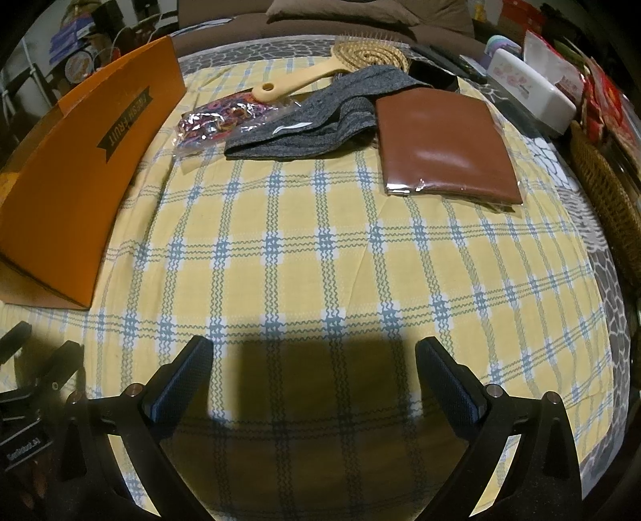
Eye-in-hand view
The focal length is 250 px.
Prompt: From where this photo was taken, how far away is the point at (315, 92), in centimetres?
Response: Approx. 18.4 centimetres.

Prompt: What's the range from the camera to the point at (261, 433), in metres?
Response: Approx. 0.090 metres.

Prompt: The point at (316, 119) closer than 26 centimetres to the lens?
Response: Yes.

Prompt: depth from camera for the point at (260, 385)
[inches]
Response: Approx. 4.0 inches.

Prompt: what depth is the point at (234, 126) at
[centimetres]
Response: Approx. 16.7 centimetres.

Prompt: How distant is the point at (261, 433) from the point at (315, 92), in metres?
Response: Approx. 0.251 metres.

